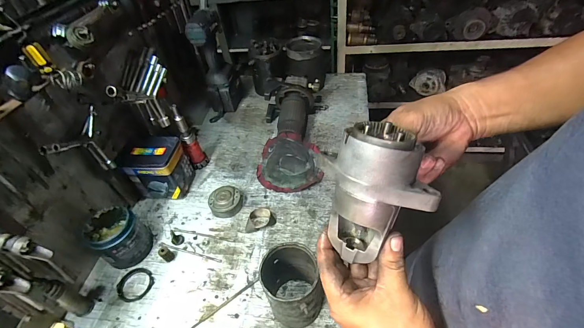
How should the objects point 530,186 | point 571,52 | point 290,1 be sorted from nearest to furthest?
point 530,186 → point 571,52 → point 290,1

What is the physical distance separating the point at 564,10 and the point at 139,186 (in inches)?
79.73

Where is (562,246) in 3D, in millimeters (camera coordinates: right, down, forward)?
(198, 60, 214)

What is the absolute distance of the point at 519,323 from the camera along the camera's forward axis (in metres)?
0.229

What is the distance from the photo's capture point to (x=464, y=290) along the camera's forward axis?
0.281 metres

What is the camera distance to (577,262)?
0.651ft

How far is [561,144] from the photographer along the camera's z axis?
23.7 cm

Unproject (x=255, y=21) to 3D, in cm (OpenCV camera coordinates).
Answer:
(-22.4, -88.2, 180.6)

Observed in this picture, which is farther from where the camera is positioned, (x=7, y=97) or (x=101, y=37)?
(x=101, y=37)

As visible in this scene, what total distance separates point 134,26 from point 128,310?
0.592m

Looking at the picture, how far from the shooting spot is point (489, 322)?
256mm

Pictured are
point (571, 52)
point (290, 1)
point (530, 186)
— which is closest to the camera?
point (530, 186)

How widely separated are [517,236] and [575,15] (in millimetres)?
1870

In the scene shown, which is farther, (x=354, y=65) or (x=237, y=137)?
(x=354, y=65)

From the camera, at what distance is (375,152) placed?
9.76 inches

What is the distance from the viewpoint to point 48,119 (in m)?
0.495

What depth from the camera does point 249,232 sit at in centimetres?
63.1

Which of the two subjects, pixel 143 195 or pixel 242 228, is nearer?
pixel 242 228

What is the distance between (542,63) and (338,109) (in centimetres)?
60.0

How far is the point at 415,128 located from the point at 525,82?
14.3cm

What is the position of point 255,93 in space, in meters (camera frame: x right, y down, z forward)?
(-0.122, -0.239, 0.996)

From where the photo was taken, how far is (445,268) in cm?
31.9

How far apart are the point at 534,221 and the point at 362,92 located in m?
0.788
